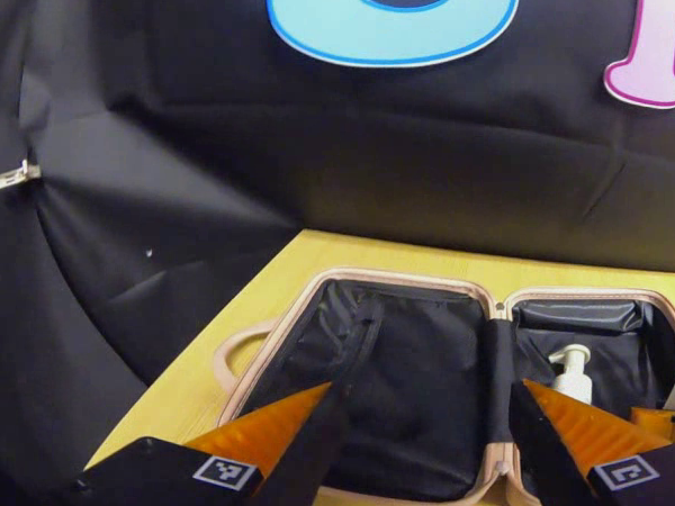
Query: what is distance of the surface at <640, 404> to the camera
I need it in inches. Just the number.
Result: 10.6
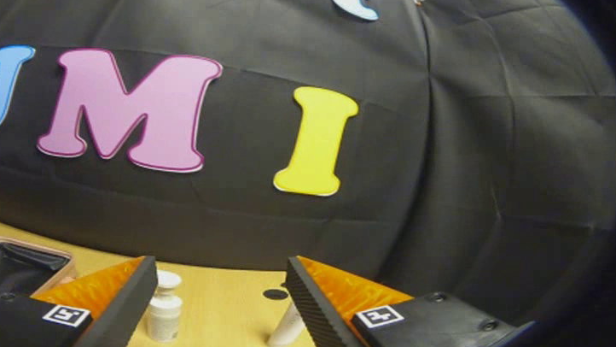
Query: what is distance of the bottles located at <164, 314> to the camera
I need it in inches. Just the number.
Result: 9.8
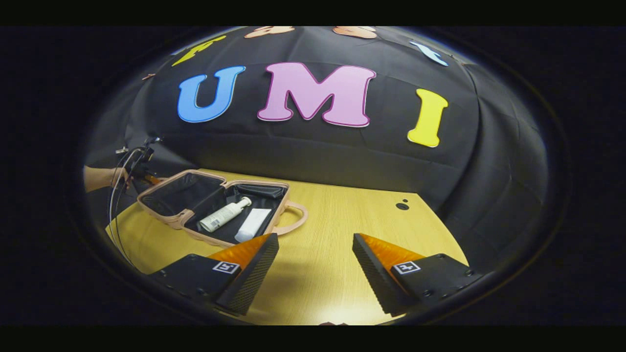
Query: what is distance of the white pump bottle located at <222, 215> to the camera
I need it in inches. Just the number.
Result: 12.8
